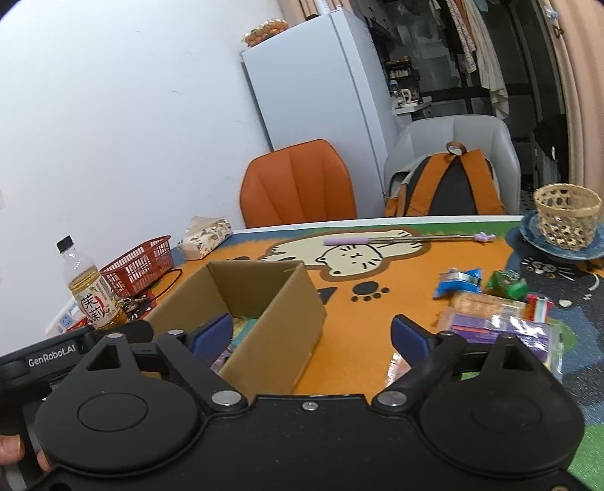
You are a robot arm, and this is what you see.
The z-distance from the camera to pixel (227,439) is 4.4 cm.
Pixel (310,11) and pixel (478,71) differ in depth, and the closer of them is pixel (310,11).
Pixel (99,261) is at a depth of 68.3 cm.
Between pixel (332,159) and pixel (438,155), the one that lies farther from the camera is pixel (332,159).
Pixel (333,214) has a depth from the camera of 115.6 cm.
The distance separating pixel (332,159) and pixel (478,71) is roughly 203.4 cm.
